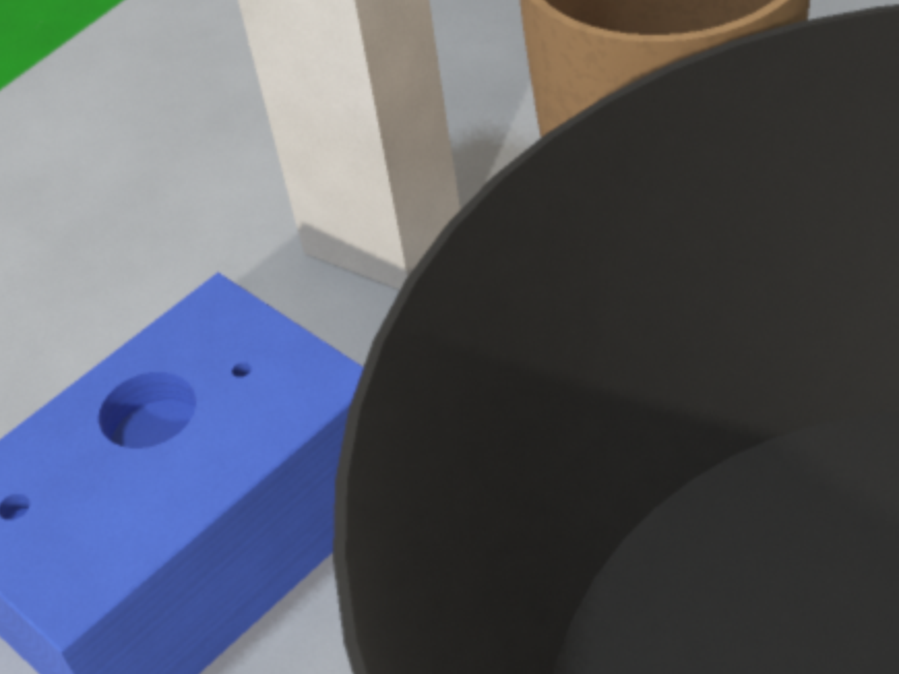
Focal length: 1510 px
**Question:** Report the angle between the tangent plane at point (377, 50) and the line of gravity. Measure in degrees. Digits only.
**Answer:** 0

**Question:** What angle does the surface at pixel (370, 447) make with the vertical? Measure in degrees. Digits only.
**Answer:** 3

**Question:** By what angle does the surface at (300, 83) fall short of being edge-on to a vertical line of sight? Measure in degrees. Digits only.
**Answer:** 0

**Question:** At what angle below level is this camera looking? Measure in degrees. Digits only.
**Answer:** 47

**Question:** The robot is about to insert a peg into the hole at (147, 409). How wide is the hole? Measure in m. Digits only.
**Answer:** 0.021

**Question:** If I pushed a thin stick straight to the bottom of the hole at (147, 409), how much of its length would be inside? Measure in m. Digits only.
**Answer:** 0.010

